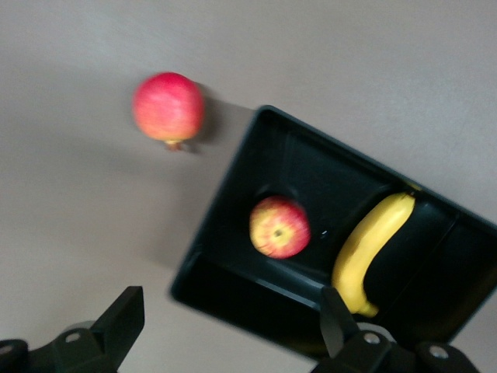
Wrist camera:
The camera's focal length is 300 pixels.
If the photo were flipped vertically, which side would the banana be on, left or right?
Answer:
right
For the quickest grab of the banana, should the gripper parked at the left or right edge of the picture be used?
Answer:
right
